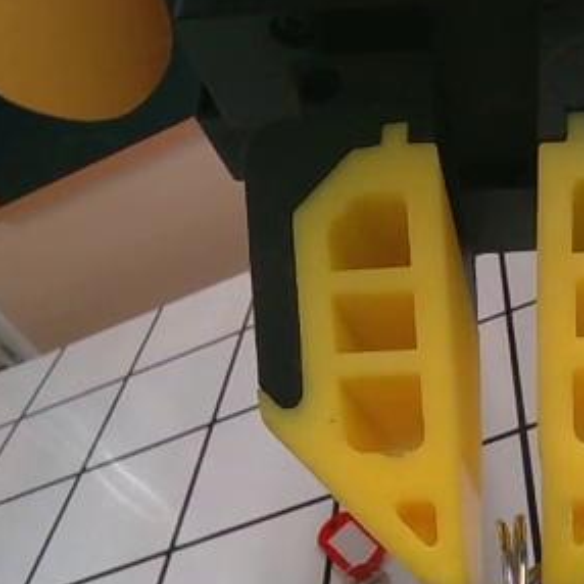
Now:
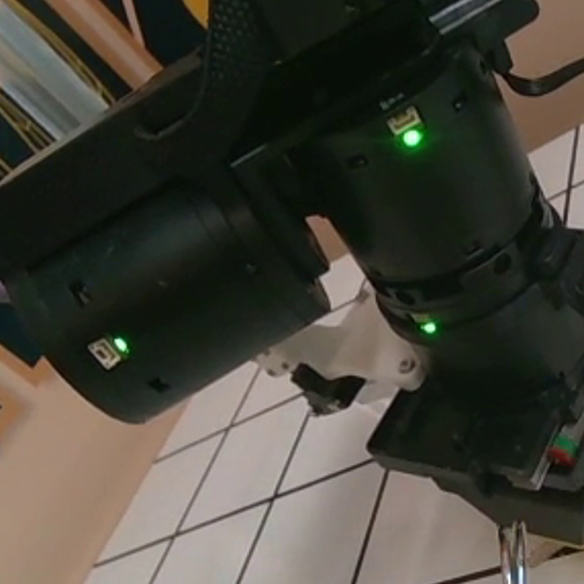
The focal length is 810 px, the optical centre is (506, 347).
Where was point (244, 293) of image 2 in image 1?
moved
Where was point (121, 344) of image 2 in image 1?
moved
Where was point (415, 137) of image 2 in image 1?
moved
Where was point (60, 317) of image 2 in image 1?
moved
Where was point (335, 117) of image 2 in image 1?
moved
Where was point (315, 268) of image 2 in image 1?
moved
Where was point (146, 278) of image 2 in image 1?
moved
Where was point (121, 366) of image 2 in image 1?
moved
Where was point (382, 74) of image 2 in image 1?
moved
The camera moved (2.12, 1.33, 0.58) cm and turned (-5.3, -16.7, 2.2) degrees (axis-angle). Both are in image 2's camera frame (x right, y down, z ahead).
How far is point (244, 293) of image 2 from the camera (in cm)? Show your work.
In image 1: it moved, so can't triangulate
Depth ≈ 18.8 cm
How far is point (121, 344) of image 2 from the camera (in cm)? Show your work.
In image 1: it moved, so can't triangulate
Depth ≈ 18.5 cm
